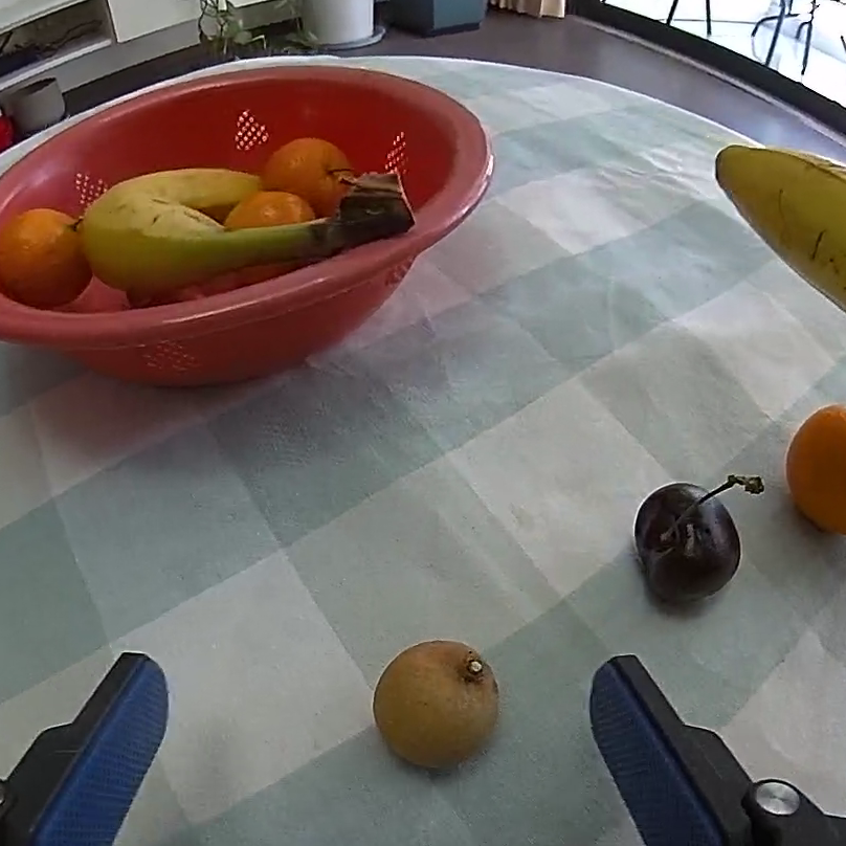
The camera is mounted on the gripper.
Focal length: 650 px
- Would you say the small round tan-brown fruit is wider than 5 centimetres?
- no
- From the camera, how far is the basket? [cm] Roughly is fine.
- 16 centimetres
